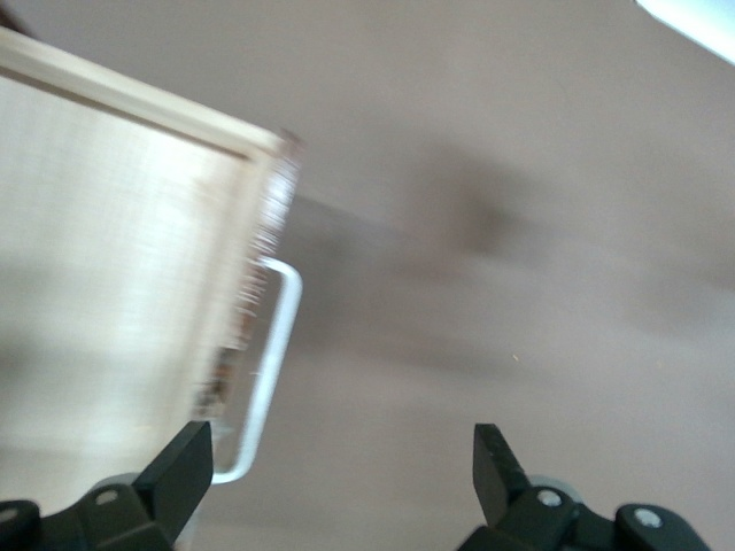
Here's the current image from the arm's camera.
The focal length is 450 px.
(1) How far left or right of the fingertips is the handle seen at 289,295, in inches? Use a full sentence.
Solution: For the fingers to line up with the handle seen at 289,295, the hand should shift 2.9 in to the left.
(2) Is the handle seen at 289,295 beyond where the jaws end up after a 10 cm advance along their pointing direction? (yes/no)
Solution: Yes
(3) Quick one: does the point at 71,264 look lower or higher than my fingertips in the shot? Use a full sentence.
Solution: In the shot, the point at 71,264 appears higher than the fingertips.
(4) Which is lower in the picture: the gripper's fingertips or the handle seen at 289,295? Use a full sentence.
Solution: In the picture, the gripper's fingertips appear lower than the handle seen at 289,295.
